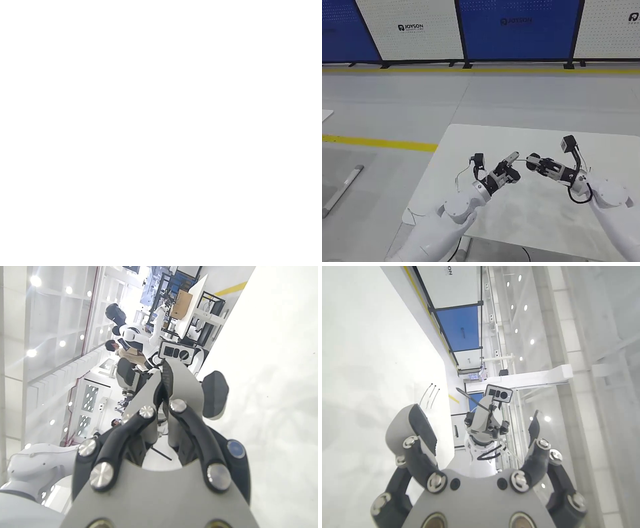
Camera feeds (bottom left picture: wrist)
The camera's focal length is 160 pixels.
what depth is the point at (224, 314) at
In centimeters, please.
183.2 cm
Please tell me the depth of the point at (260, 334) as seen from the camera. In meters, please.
0.318 m
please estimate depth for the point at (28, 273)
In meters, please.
2.743 m
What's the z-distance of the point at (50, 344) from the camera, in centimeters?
441.7 cm
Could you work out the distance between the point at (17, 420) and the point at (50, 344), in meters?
2.232 m
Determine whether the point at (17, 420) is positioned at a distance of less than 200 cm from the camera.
no
